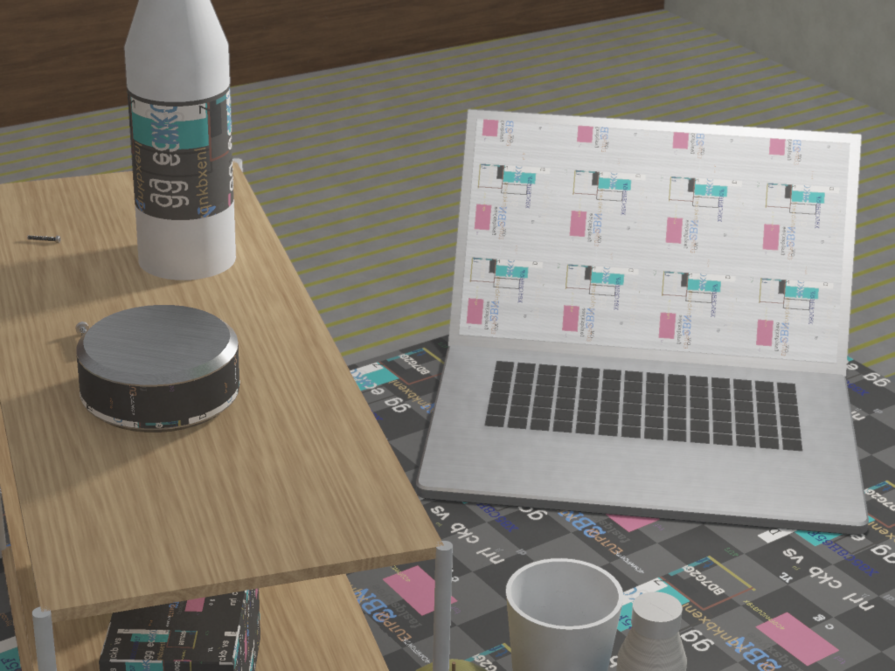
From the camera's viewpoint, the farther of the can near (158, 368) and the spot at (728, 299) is the spot at (728, 299).
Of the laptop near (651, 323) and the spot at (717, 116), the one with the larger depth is the spot at (717, 116).
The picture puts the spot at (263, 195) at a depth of 13.6 feet.
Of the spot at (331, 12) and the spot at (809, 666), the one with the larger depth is the spot at (331, 12).
